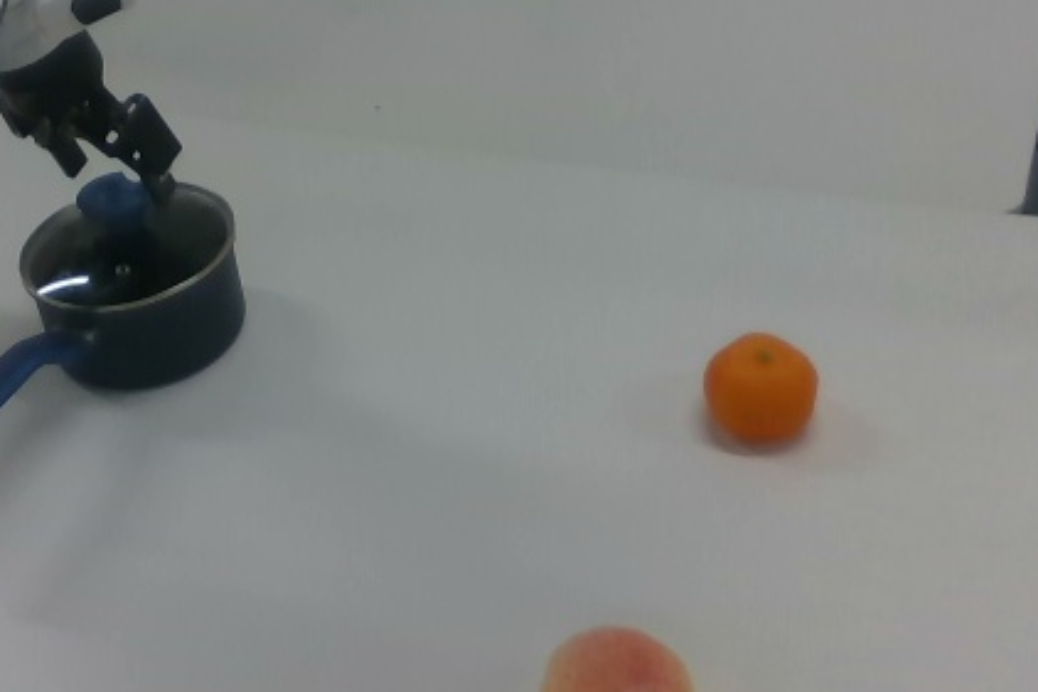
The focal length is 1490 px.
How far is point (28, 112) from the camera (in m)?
1.038
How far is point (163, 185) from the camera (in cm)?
110.2
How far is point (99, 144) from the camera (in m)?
1.069
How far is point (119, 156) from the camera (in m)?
1.076
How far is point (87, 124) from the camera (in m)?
1.067
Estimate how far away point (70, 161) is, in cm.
116.0
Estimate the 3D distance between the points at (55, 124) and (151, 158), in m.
0.088
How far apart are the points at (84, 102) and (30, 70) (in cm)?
4.9
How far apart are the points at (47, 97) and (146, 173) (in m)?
0.098
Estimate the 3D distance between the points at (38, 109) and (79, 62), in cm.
4.4
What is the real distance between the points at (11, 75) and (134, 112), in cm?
8.8
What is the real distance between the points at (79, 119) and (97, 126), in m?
0.014
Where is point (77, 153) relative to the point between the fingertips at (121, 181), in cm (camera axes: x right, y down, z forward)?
-3.7, -2.1, 1.8
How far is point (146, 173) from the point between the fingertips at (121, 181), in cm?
7.0
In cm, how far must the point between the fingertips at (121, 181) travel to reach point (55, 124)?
7.8
